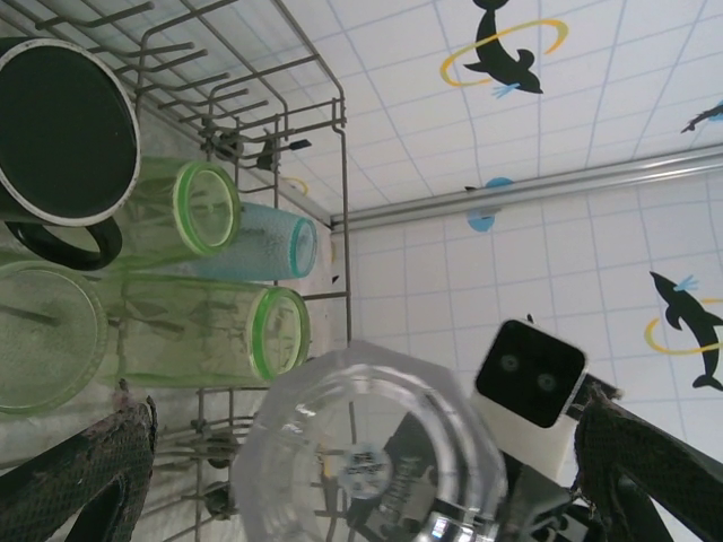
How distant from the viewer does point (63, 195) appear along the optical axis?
0.646 feet

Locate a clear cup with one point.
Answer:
(373, 453)

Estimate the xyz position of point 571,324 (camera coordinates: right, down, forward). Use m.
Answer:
(0.343, 0.084, 0.716)

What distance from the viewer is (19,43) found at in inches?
6.69

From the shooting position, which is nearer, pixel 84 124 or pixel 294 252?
pixel 84 124

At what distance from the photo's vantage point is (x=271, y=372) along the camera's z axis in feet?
0.864

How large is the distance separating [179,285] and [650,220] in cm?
72.2

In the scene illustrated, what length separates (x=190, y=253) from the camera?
0.944 ft

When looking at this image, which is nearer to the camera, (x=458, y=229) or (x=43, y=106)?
(x=43, y=106)

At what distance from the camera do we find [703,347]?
64.6 centimetres

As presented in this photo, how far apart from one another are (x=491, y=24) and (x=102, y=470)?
1.547 ft

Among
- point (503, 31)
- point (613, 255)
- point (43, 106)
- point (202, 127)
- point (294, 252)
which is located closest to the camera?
point (43, 106)

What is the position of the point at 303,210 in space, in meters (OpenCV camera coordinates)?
(-0.096, -0.105, 0.748)

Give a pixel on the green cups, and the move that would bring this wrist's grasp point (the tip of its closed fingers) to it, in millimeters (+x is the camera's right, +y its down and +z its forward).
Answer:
(209, 208), offset (-103, -77, 204)

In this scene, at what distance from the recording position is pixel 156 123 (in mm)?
424

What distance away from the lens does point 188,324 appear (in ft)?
0.865

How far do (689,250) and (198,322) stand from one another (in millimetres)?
735

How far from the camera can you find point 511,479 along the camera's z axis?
0.178 m

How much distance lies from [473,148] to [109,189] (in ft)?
1.764
